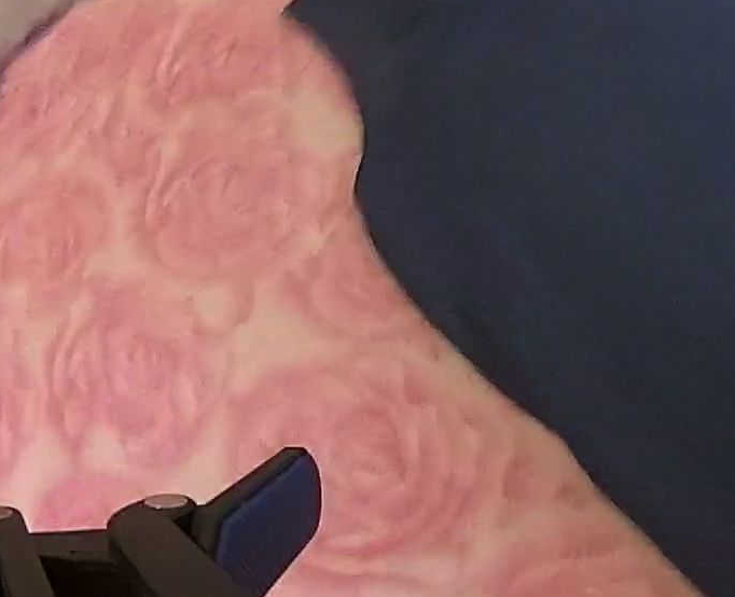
Of pixel (511, 72) and pixel (647, 570), the more remote from the camera is pixel (511, 72).
In this image, the depth of pixel (149, 337) is roughly 17.9 inches.
From pixel (673, 156) to pixel (655, 277) it is 3.0 inches.
From the lens, pixel (673, 156) is about 16.0 inches away.
Pixel (655, 277) has a depth from the camera of 14.8 inches.
